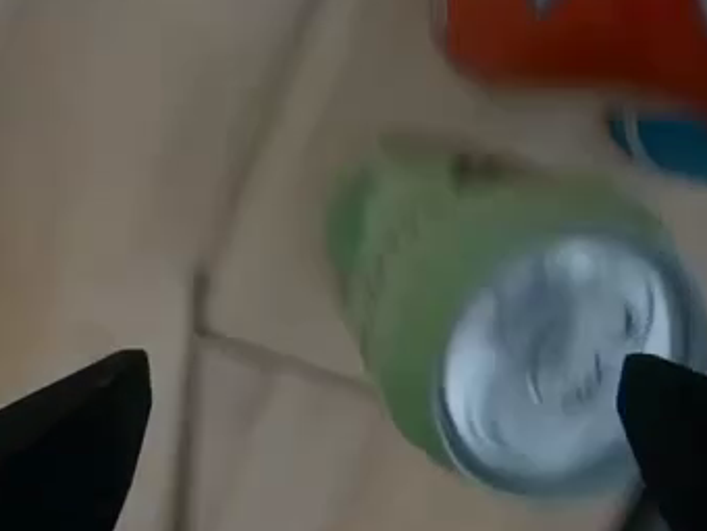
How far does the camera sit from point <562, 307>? approx. 12.4 cm
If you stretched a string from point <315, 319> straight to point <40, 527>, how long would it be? approx. 17.1 cm
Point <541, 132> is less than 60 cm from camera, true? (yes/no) yes
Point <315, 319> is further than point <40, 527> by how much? approx. 17.0 cm
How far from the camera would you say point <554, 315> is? approx. 12.5 cm
